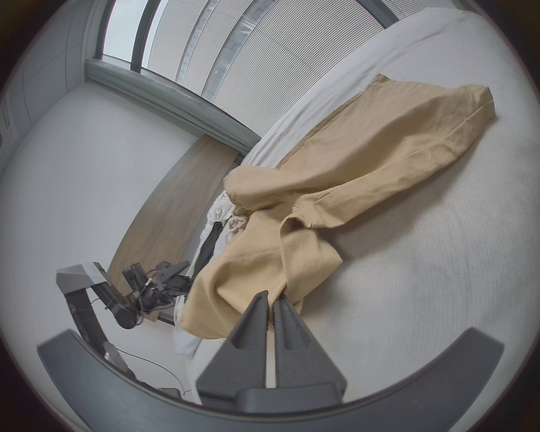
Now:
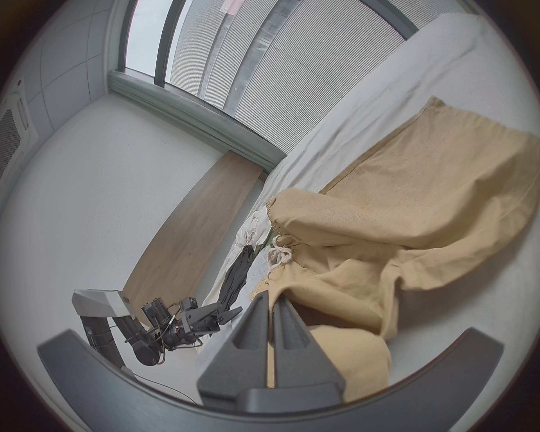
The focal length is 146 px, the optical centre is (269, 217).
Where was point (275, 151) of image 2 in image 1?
[251, 135]
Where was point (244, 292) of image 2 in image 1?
[211, 260]
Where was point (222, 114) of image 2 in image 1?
[199, 98]
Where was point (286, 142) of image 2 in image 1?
[263, 125]
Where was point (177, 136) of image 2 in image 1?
[153, 122]
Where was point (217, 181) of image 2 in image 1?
[192, 165]
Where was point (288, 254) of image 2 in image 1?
[243, 221]
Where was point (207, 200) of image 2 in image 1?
[183, 185]
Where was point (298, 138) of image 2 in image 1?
[273, 122]
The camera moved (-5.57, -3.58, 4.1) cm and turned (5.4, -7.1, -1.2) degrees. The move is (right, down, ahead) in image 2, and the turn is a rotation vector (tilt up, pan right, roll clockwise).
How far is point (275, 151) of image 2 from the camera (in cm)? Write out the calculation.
In image 1: (251, 135)
Lens distortion: too large to triangulate
Depth by eye ≈ 122.9 cm
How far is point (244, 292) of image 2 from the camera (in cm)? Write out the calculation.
In image 1: (211, 260)
Lens distortion: too large to triangulate
Depth by eye ≈ 36.3 cm
